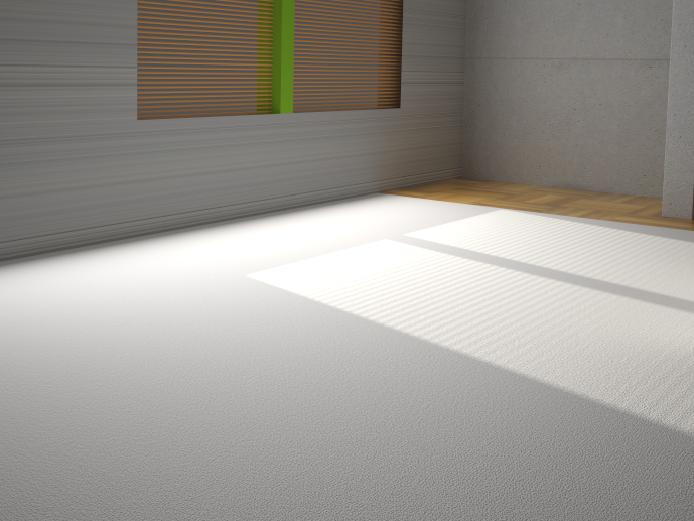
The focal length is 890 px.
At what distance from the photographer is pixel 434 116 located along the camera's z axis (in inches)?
300

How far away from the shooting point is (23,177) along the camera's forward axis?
4.37 m

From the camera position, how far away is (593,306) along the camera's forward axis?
151 inches

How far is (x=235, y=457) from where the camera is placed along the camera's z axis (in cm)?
231

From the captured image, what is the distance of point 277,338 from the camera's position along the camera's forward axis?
3278mm

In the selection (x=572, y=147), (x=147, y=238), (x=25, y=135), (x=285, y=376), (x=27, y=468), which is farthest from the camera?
(x=572, y=147)

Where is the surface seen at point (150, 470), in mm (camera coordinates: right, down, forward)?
(-476, 503, 2218)

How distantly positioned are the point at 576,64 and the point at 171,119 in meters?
3.78

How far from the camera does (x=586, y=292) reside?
13.4ft

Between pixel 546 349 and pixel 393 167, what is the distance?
4083 millimetres

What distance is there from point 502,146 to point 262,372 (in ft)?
17.7

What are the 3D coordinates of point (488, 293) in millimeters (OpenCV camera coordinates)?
(619, 141, 4001)

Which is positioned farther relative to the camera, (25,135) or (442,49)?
(442,49)

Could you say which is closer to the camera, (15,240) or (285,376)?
(285,376)

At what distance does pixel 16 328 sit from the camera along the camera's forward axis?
3296mm

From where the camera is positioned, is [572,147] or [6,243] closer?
[6,243]

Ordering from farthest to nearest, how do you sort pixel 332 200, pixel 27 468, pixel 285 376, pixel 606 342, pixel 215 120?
pixel 332 200 > pixel 215 120 > pixel 606 342 > pixel 285 376 > pixel 27 468

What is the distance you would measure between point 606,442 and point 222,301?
5.82 feet

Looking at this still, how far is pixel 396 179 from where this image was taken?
7.24m

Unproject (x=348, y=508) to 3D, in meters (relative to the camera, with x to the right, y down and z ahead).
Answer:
(0.00, 0.55, 2.07)

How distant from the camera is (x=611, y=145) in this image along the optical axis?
7.31 meters

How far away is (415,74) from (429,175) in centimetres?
92

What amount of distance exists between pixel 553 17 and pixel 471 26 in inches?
30.0
